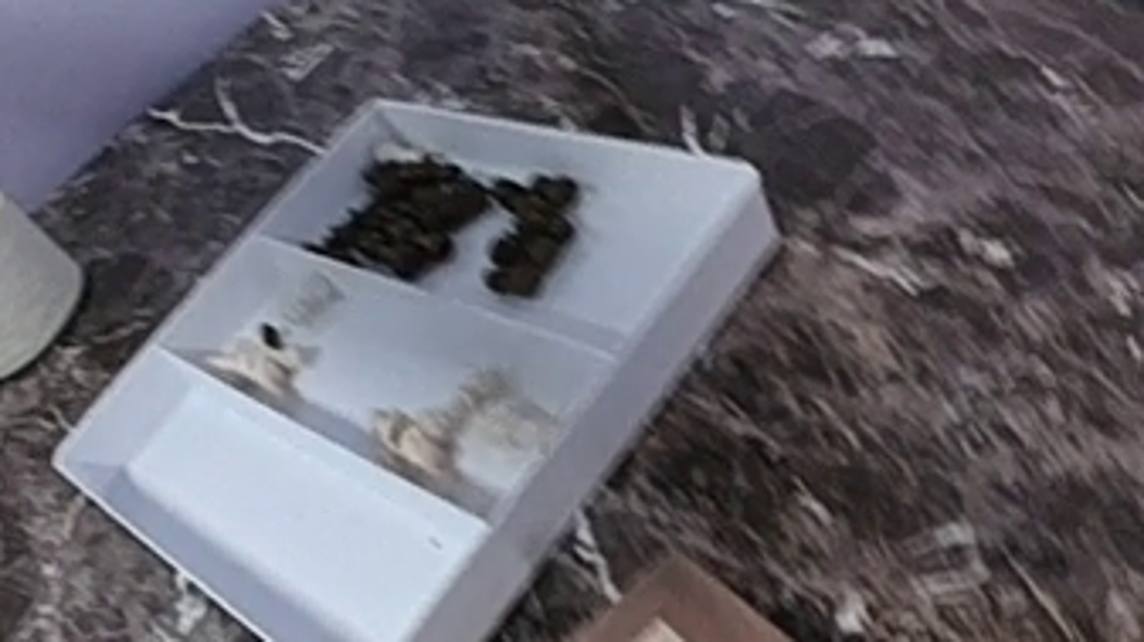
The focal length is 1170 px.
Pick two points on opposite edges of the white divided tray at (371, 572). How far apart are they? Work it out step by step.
Physical size ~ 26.8 cm
Opposite edges: (226, 605), (593, 137)
Size in pixels = sqrt((593 - 226)**2 + (605 - 137)**2) = 595 px
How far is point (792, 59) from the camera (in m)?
0.571
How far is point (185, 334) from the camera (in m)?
0.569
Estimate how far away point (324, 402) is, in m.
0.532
